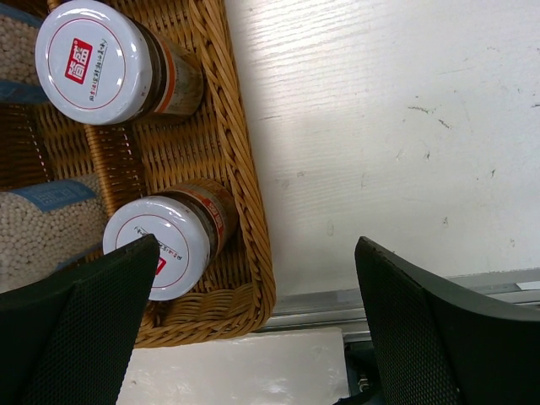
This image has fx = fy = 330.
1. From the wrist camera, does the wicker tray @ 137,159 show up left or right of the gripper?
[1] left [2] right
[1]
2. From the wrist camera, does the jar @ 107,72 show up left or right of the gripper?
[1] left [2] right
[1]
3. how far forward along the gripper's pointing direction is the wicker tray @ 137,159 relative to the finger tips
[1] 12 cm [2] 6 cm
[1]
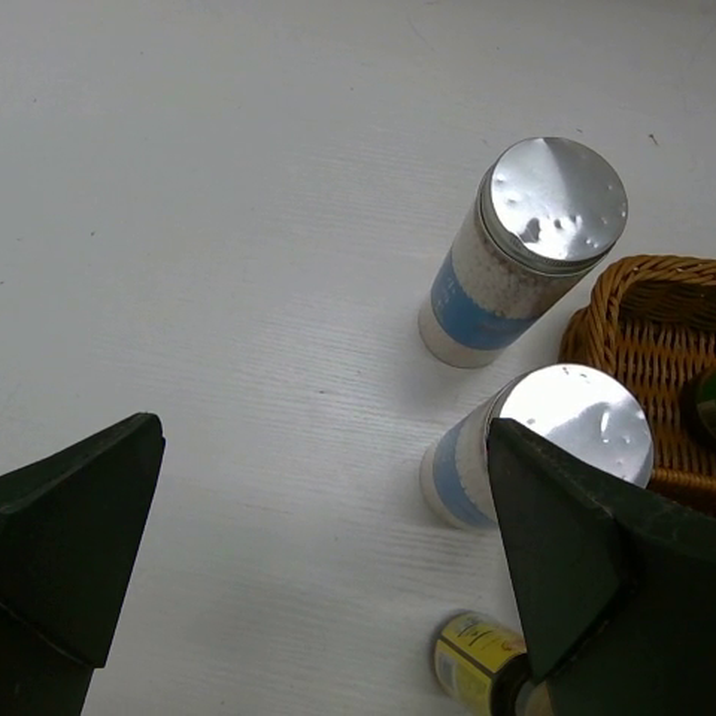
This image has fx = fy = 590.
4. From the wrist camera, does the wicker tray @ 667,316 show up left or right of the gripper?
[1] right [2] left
[1]
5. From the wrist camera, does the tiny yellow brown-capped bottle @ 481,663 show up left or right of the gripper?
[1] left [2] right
[2]
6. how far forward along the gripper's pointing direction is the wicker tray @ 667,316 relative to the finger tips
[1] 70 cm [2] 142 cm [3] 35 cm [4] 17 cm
[4]
